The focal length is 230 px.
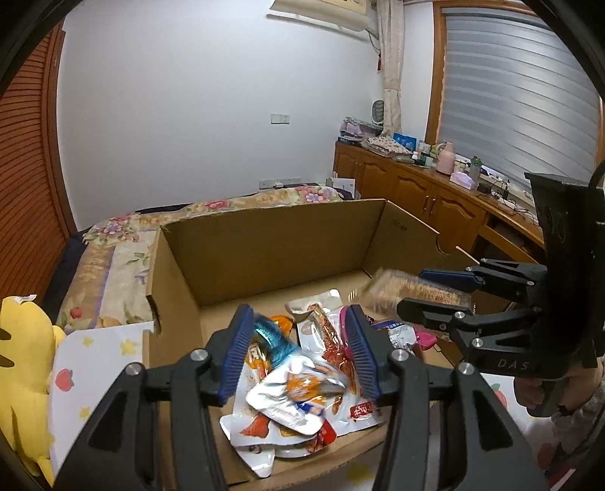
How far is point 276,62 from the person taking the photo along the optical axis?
144.6cm

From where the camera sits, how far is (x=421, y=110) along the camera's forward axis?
5.047 feet

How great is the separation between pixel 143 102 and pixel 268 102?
1.034 meters

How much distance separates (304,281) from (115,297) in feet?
2.058

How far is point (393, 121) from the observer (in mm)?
1709

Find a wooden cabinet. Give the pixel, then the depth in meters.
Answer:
(434, 196), 1.286 meters

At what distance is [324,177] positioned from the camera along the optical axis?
2.307 meters

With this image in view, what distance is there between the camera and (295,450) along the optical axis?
0.450 ft

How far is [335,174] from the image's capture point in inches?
88.68

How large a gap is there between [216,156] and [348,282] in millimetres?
1785

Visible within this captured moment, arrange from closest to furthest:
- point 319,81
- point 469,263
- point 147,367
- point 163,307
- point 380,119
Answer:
point 147,367
point 163,307
point 469,263
point 319,81
point 380,119

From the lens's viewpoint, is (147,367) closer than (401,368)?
No

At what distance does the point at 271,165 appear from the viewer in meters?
2.000

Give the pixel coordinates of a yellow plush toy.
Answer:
(22, 362)

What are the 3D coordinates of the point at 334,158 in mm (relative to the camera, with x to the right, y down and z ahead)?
(342, -945, 2208)

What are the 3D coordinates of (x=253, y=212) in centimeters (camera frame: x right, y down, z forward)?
(-5.1, -4.3, 24.9)

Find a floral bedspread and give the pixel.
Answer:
(113, 264)

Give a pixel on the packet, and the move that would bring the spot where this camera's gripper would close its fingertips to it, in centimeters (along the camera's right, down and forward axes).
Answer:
[400, 289], offset (7.9, -0.5, 4.0)

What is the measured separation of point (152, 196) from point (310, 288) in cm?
189.1

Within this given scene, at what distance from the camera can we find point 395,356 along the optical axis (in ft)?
0.237

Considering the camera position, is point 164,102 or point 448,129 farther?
point 448,129

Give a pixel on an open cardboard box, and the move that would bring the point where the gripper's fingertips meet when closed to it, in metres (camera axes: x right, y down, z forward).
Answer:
[264, 249], offset (-0.043, -0.037, 0.148)
